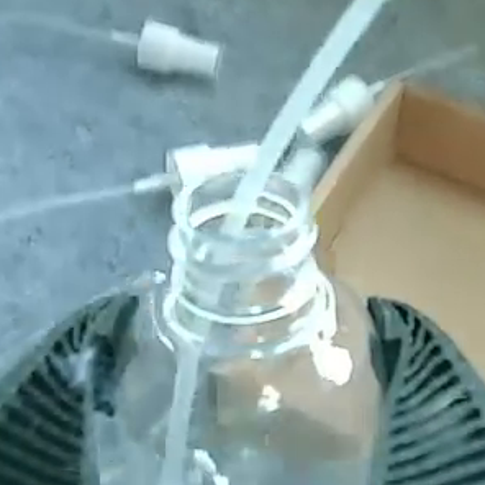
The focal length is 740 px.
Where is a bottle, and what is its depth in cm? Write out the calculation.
Location: (287, 392)
Endpoints: (115, 368), (372, 368)
Size in the image = 372 - 115 = 257 px
Physical size: about 3.8 cm
Depth = focal length * physical size / size in the image = 740 * 3.8 / 257 = 10.9 cm
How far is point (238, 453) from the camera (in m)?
0.110
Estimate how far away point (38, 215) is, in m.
0.308
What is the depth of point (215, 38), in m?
0.399
